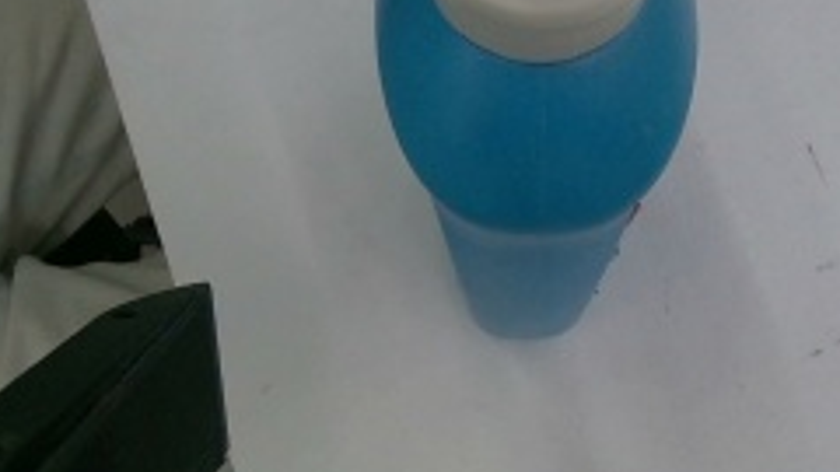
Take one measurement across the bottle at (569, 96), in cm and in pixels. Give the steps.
True size ≈ 4.7 cm
Edge pixels: (386, 96), (687, 96)
Size in the image = 687 - 386 = 301 px
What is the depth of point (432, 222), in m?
0.283
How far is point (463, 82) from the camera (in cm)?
11.1
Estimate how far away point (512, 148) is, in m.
0.115
